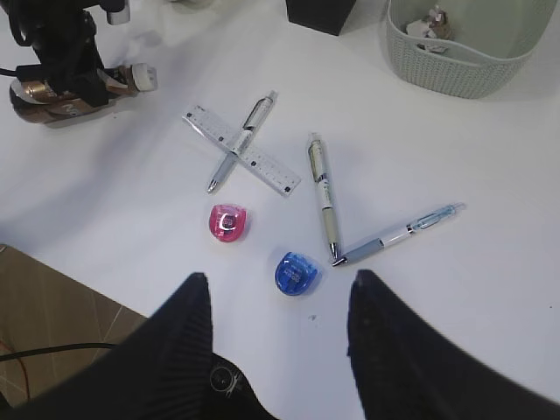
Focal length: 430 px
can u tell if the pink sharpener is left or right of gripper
left

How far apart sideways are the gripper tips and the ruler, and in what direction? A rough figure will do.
left by 8 centimeters

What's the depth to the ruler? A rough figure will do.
51 centimeters

